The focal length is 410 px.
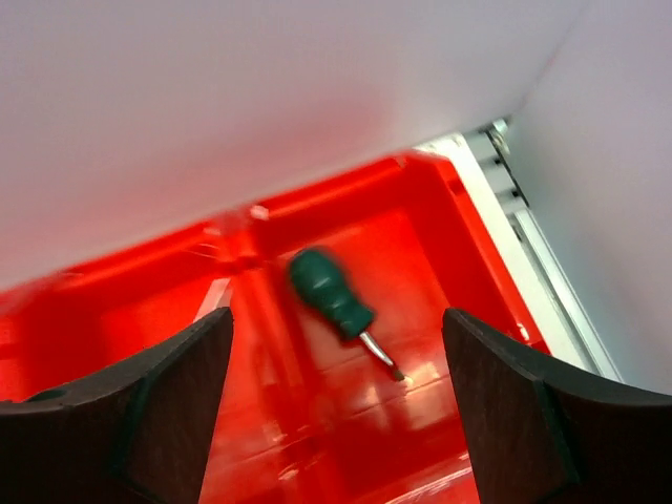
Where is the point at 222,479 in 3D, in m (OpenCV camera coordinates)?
(-0.070, 0.132, 0.240)

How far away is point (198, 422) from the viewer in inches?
4.52

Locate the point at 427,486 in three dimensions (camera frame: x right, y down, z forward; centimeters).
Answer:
(3.7, 9.9, 17.5)

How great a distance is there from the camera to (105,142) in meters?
0.18

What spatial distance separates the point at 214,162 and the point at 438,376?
184mm

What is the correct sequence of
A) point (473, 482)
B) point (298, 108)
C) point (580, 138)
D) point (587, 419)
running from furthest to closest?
point (580, 138), point (298, 108), point (473, 482), point (587, 419)

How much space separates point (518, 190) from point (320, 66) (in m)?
0.20

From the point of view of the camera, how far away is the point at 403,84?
0.761 feet

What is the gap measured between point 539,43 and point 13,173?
28.5 cm

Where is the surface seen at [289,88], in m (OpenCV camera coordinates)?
(-0.025, -0.079, 0.196)

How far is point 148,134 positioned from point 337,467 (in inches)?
6.70

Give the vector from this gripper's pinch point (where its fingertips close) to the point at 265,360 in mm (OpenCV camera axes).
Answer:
(-33, 25, 40)

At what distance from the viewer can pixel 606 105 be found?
22.8 cm

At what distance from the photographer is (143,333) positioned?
0.873 ft

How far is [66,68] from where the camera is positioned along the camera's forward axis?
0.478 ft

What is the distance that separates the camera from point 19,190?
7.30 inches

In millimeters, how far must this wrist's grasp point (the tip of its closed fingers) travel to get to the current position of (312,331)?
121

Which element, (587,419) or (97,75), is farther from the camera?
(97,75)

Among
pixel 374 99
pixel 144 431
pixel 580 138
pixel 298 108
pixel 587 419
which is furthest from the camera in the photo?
pixel 580 138

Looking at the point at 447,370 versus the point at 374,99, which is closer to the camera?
the point at 374,99

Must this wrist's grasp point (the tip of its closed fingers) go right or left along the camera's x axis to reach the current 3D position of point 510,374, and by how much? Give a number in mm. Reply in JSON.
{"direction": "right", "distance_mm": 40}

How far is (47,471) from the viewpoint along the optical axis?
0.06 metres

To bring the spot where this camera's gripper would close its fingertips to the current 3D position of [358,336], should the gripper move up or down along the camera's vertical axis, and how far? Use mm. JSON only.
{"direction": "down", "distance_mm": 29}

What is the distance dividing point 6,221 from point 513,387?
23.5 cm

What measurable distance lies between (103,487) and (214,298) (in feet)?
0.67

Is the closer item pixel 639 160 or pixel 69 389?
pixel 69 389

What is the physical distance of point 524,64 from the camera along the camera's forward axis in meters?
0.26
